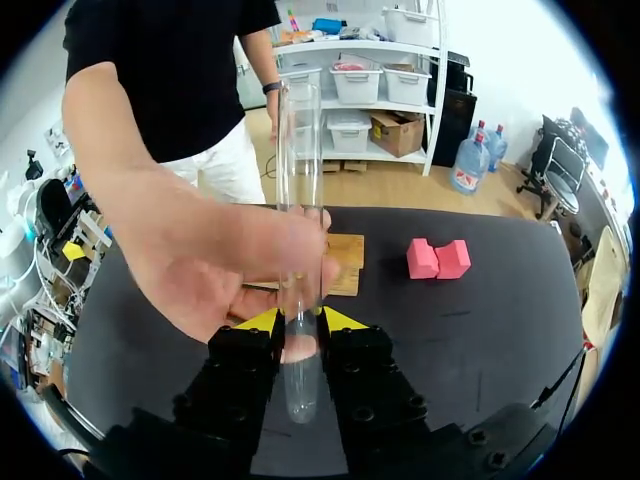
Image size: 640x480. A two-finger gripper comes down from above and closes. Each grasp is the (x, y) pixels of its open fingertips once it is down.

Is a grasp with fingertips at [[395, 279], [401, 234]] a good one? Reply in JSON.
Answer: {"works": false, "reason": "slips"}

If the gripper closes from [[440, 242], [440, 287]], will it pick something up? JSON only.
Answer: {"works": true}

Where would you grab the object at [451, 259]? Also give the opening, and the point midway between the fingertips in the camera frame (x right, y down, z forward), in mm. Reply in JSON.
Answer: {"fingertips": [[432, 245], [437, 283]], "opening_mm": 61, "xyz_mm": [179, 43, 256]}

